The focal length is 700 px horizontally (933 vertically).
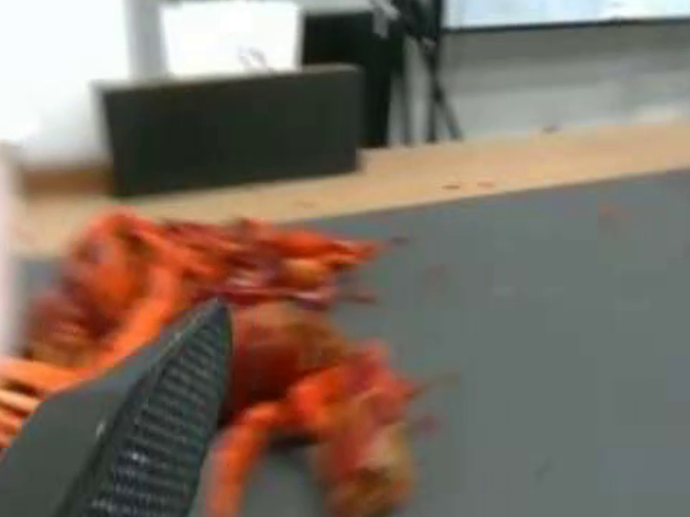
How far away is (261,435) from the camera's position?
25.3 centimetres

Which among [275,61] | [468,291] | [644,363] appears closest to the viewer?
[644,363]

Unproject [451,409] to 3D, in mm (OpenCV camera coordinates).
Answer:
(41, 44, 271)

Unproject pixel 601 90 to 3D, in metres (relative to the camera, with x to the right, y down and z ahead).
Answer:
(1.199, -0.597, 3.139)

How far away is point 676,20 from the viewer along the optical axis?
113.21 inches

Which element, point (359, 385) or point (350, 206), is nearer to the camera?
point (359, 385)

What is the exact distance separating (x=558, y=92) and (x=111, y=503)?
3231 millimetres

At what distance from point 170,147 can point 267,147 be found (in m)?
0.083

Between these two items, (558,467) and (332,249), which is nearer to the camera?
(558,467)

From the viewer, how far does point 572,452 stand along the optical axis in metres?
0.236

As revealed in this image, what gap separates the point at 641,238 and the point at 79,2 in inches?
21.31

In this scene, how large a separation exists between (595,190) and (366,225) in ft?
0.628

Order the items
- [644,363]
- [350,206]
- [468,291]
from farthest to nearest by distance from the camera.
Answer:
1. [350,206]
2. [468,291]
3. [644,363]

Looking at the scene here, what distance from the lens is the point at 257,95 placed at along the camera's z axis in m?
0.649

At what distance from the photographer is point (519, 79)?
3043 mm

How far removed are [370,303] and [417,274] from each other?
0.045 metres

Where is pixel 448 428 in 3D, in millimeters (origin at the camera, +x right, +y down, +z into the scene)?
(38, 47, 259)

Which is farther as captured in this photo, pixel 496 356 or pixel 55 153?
pixel 55 153

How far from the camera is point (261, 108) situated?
0.653 metres

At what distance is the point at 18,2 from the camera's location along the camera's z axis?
68.7cm

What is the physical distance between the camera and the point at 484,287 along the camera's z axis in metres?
0.381

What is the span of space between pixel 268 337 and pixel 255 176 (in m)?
0.416

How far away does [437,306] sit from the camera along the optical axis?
363 mm
